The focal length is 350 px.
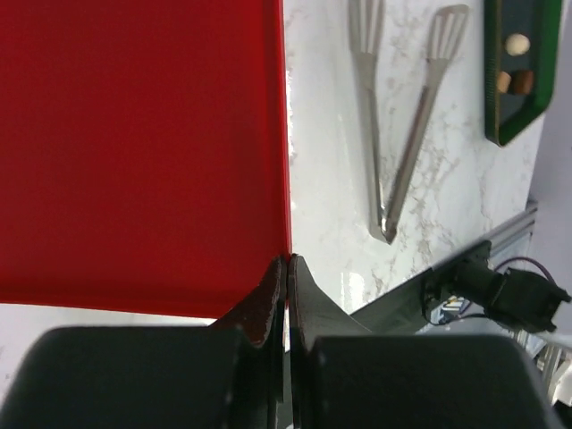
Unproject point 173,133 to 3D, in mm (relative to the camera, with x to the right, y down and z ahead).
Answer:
(-52, -37, 155)

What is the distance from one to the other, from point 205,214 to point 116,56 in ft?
0.261

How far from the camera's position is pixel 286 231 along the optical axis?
0.489 ft

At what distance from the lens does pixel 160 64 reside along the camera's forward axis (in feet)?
0.498

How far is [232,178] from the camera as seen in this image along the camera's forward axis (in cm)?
15.5

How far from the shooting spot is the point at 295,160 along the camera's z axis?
13.20 inches

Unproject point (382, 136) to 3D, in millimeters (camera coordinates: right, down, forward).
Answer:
(103, -90, 397)

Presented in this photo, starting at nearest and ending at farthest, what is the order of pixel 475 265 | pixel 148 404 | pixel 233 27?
pixel 148 404, pixel 233 27, pixel 475 265

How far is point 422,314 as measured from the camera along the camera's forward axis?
57.5 centimetres

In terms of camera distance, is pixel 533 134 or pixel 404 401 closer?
pixel 404 401

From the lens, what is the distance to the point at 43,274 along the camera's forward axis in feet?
0.573

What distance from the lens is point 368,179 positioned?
15.93 inches

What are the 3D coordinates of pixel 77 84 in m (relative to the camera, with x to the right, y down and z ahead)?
(-0.097, -0.059, 0.157)

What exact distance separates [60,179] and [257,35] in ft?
0.373

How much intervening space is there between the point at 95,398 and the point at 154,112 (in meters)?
0.146

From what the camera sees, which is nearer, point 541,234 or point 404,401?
point 404,401

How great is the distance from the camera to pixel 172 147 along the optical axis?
15.6cm

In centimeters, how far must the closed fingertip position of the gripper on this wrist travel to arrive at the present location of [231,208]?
3.4

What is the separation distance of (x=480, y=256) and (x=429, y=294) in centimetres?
14.0

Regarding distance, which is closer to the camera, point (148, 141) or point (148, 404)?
point (148, 404)

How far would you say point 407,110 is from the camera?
41.0cm

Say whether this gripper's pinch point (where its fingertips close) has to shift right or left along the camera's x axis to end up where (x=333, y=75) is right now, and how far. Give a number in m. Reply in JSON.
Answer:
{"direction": "right", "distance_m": 0.042}

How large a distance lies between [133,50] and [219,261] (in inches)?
3.96

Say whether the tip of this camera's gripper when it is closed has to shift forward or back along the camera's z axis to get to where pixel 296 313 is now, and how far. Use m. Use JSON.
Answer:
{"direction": "back", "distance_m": 0.065}

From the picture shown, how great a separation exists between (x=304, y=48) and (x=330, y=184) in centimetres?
13.5

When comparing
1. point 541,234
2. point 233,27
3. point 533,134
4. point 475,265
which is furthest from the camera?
point 541,234

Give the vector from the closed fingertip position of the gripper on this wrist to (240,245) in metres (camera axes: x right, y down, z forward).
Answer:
(-0.021, -0.005, 0.010)
